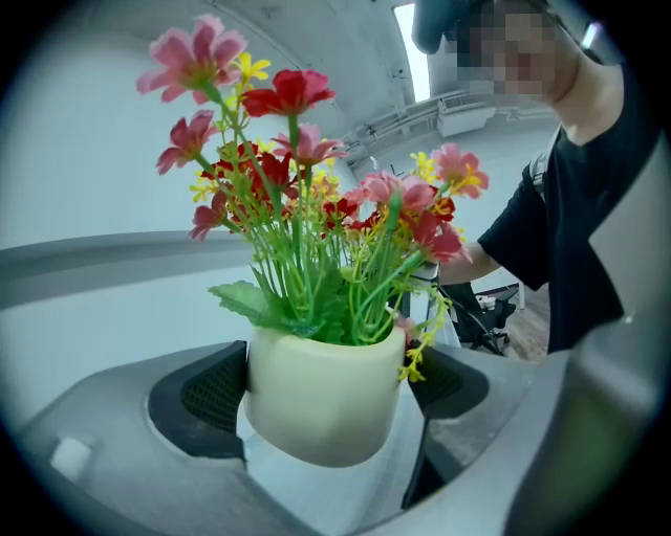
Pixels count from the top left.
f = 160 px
- how far the surface at (x=412, y=136) from the surface at (x=463, y=209)
Roughly is fine. Reply in plain English.
- 164 cm or so.
- please estimate depth for the surface at (x=412, y=136)
Roughly is fine. Reply in plain English.
- That's 227 cm.
- Along the viewing direction, how far away is the surface at (x=225, y=240)? Roughly is fine. Reply in plain English.
- I'd estimate 78 cm.
- What is the direct line distance between the surface at (x=474, y=213) and the surface at (x=240, y=328)? Roughly is fine. Reply in plain English.
- About 337 cm apart.
- Judging from the image, how far is the surface at (x=225, y=240) from the surface at (x=467, y=206)? Roughly is fine. Reply in plain English.
- That's roughly 325 cm.
